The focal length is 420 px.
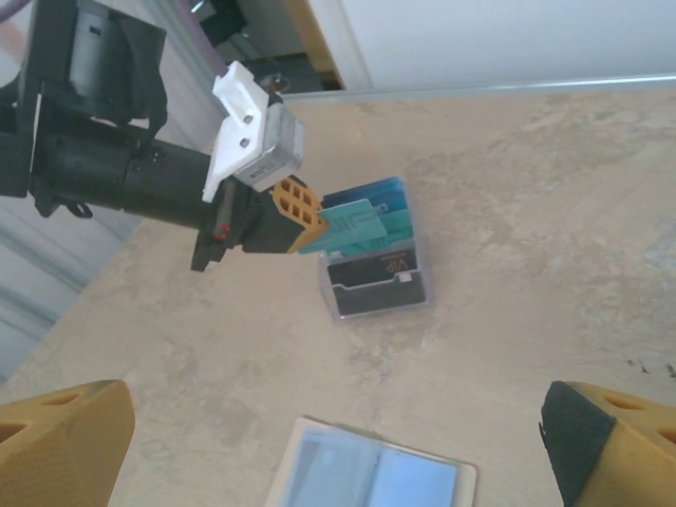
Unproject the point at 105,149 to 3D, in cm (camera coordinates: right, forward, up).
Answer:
(-14.8, 26.5, 6.5)

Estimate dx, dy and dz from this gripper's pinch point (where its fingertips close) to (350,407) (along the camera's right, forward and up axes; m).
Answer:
(0.013, 0.283, -0.108)

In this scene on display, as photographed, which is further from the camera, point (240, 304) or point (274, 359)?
point (240, 304)

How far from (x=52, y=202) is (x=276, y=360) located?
0.839 feet

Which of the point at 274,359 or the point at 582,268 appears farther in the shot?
the point at 274,359

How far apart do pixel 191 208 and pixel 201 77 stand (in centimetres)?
65.4

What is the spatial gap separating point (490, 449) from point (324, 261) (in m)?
0.221

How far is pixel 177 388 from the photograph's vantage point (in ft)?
1.542

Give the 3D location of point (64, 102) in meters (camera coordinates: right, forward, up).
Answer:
(-0.161, 0.245, 0.088)

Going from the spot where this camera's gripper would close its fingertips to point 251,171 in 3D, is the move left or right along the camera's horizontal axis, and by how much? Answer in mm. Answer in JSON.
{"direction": "left", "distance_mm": 52}

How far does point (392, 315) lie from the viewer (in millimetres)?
417

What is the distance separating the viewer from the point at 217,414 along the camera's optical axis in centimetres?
42.8

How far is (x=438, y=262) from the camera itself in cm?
43.3

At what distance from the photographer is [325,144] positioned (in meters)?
0.651

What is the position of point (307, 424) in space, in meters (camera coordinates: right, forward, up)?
(-0.025, 0.381, -0.159)

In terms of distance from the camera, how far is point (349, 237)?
386mm

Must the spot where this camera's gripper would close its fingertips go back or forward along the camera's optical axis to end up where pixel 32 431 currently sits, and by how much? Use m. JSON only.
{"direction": "back", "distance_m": 0.025}

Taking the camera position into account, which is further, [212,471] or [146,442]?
[146,442]

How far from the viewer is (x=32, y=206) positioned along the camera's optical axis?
65.4 centimetres

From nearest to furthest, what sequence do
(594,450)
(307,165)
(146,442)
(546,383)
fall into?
(594,450) → (546,383) → (146,442) → (307,165)

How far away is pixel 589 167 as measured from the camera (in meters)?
0.429

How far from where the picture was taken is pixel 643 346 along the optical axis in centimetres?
31.3

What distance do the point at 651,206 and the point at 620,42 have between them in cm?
28.0

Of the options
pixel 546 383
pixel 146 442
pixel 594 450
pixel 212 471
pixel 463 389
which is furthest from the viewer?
pixel 146 442

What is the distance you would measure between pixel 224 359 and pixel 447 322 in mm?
249

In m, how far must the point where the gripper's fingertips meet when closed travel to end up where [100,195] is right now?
0.246

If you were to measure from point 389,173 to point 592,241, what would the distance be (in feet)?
0.832
